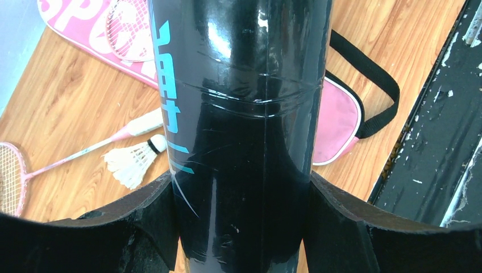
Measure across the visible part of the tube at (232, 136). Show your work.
True size ~ 5.6 cm
Edges: (166, 136), (314, 136)
Size in the image = 314 - 166 = 148 px
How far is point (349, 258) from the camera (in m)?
0.073
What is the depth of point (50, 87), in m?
0.492
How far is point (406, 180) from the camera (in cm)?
27.1
